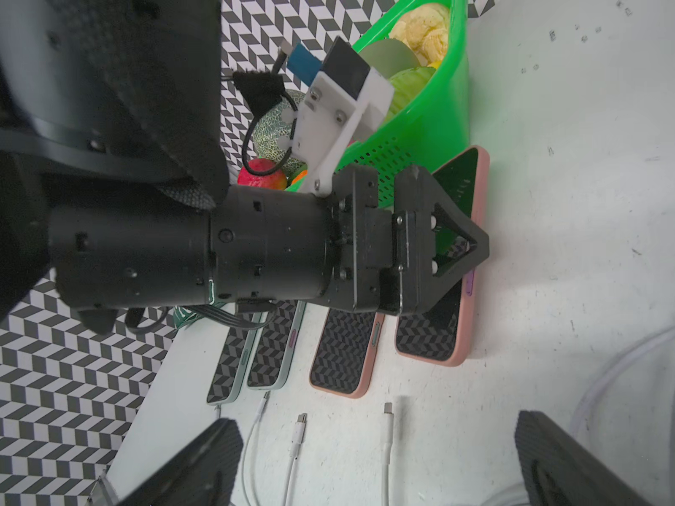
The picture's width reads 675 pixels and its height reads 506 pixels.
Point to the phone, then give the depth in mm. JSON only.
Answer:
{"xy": [428, 340], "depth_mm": 185}

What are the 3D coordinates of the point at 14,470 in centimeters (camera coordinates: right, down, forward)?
(-54.9, 34.6, 49.3)

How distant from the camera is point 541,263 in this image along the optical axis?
178 mm

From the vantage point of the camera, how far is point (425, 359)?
18.2 centimetres

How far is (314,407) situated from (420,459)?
0.346 feet

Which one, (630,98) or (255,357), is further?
(255,357)

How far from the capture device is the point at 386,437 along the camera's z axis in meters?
0.190

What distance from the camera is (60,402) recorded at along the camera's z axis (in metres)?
0.537

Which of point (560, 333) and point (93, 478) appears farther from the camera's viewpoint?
point (93, 478)

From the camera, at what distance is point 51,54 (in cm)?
7.7

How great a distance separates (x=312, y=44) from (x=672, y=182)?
53.7 cm

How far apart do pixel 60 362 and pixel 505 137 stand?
0.787m

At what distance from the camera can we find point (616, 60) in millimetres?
216

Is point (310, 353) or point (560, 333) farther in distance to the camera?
point (310, 353)

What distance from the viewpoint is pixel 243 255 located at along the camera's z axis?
124 millimetres

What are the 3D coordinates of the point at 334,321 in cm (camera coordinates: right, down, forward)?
(-0.2, 6.3, 27.4)

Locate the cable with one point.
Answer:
(387, 438)

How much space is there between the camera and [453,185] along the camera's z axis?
215 mm

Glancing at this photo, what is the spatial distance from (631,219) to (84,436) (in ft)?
2.757
